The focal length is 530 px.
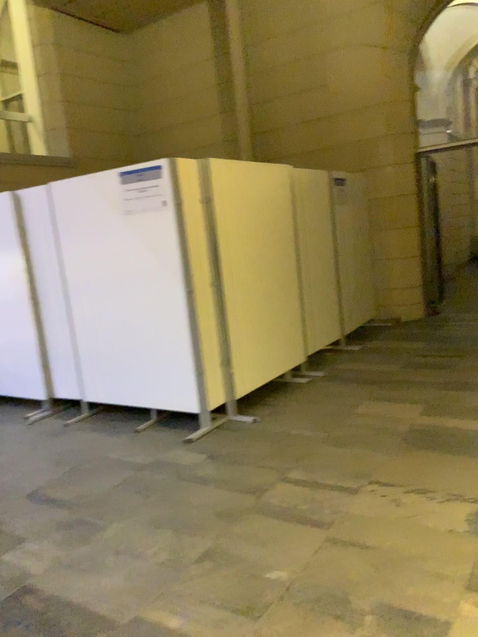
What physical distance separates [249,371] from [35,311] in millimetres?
1889

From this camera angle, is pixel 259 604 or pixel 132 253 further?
pixel 132 253

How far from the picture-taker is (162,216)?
11.9 ft

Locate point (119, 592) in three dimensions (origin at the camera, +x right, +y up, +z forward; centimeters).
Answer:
(-47, -112, 212)

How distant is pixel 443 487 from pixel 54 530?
76.8 inches

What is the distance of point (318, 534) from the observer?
2.36 m

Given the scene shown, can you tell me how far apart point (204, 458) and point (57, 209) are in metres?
2.24

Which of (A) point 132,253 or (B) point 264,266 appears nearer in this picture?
(A) point 132,253

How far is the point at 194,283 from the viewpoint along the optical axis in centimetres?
383

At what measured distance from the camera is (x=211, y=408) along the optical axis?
3961mm

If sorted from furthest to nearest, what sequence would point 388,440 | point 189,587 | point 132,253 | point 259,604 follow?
1. point 132,253
2. point 388,440
3. point 189,587
4. point 259,604

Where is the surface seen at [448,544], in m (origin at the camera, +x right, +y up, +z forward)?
(0.87, -0.97, 2.19)

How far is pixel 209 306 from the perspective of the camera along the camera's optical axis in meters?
3.93

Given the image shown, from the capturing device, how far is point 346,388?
4.43 metres

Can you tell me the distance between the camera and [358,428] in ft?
11.6

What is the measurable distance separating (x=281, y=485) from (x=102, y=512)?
96cm

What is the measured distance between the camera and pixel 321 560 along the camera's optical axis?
7.18 ft

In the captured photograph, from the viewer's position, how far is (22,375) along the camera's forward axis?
15.4ft

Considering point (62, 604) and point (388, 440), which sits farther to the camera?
point (388, 440)

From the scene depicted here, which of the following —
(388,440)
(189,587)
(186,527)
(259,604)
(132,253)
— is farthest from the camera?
(132,253)

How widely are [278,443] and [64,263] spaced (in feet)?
7.17

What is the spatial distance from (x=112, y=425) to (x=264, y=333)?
144cm

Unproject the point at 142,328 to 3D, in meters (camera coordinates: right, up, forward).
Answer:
(-0.70, -0.12, 3.90)
